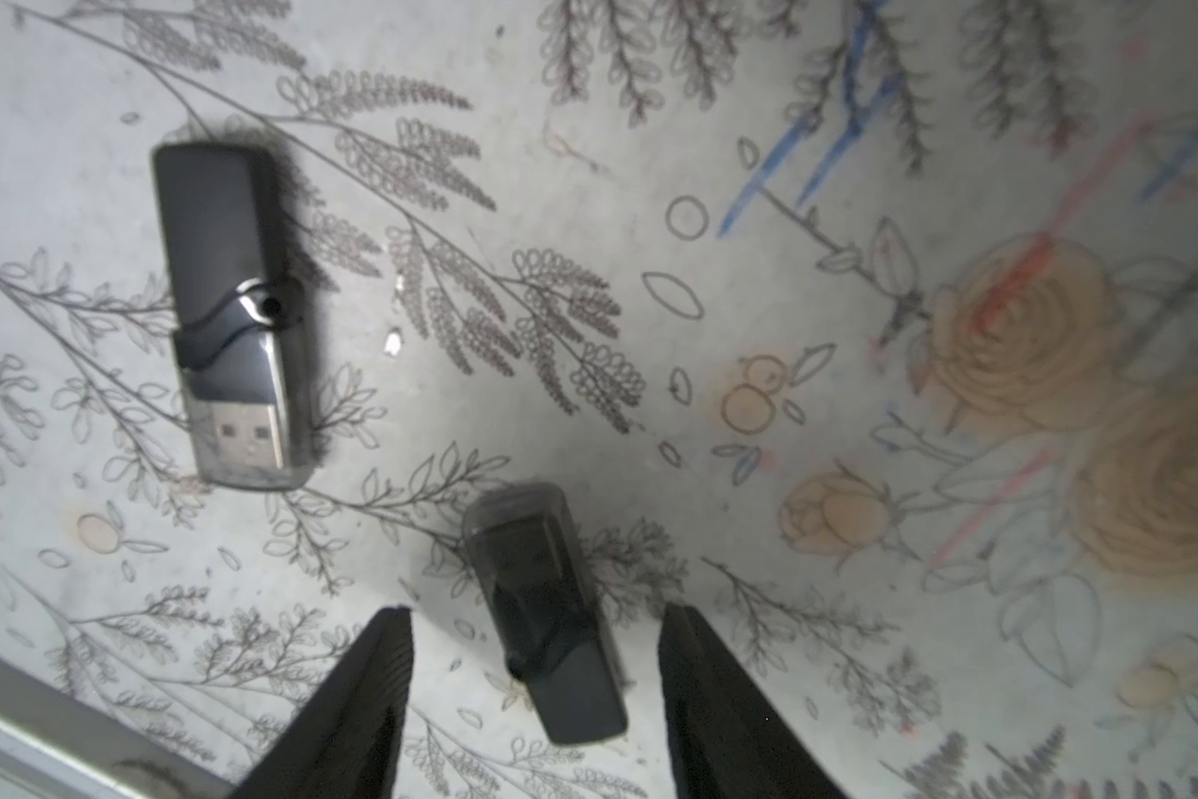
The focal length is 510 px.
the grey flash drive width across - 1.9 centimeters
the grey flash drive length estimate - 5.3 centimeters
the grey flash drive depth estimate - 7.5 centimeters
